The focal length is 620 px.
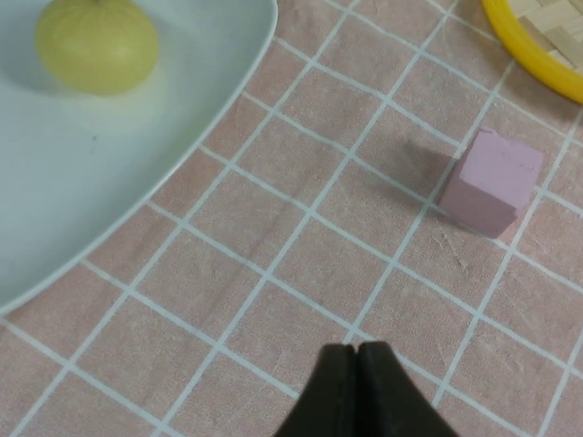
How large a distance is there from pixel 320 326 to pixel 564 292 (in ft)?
0.412

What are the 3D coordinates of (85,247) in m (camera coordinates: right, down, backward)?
(-0.090, 0.013, -0.278)

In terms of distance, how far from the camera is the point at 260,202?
31.5 cm

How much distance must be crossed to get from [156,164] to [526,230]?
192mm

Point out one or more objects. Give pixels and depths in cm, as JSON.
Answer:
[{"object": "plate", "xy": [14, 212], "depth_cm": 30.0}]

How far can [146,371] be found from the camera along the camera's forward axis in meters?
0.278

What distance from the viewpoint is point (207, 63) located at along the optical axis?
0.337 meters

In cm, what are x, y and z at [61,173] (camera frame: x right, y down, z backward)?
(-11.1, -2.2, -31.0)

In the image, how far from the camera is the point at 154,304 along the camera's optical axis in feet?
0.952

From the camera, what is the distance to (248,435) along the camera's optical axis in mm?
269

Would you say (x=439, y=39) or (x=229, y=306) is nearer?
(x=229, y=306)

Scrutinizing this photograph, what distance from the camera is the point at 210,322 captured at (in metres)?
0.289

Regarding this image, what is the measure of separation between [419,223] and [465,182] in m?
0.038

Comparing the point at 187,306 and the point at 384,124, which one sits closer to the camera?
the point at 187,306

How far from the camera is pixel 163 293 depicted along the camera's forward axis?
0.293 metres

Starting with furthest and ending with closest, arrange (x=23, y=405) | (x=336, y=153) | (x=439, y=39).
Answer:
(x=439, y=39)
(x=336, y=153)
(x=23, y=405)

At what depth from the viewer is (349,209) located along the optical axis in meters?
0.316

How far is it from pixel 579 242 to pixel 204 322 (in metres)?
0.196
